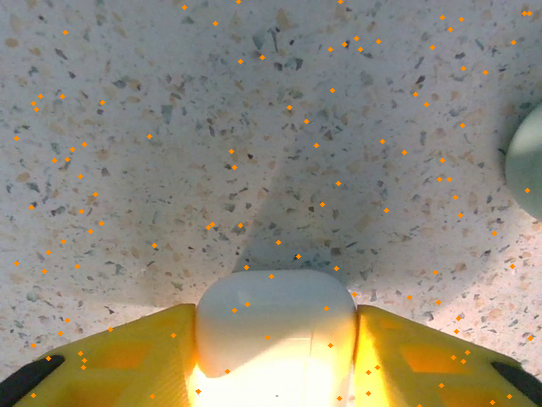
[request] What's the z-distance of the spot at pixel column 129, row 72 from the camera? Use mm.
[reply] about 76 millimetres
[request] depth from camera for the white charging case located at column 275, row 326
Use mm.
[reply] about 80 millimetres
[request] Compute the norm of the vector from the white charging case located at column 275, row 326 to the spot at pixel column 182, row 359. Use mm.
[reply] about 23 millimetres
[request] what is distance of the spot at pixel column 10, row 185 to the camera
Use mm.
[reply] about 84 millimetres
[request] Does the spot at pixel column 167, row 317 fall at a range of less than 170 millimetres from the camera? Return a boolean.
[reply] true
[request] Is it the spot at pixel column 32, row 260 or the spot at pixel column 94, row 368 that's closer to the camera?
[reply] the spot at pixel column 94, row 368
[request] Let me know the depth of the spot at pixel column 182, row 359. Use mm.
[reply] about 74 millimetres
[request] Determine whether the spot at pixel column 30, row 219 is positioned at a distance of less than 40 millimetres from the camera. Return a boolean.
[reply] false
